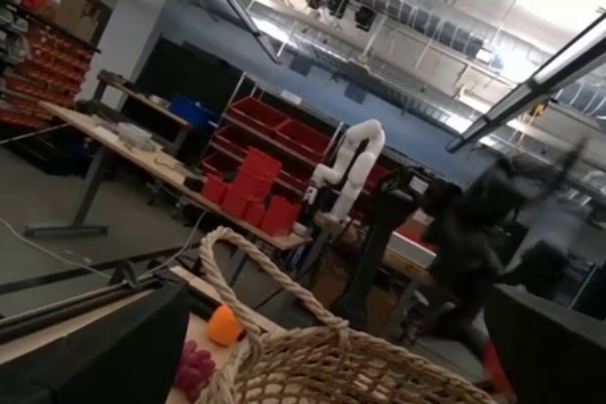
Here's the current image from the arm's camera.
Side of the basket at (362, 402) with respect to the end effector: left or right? right
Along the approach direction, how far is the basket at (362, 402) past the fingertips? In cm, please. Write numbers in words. twenty-seven centimetres
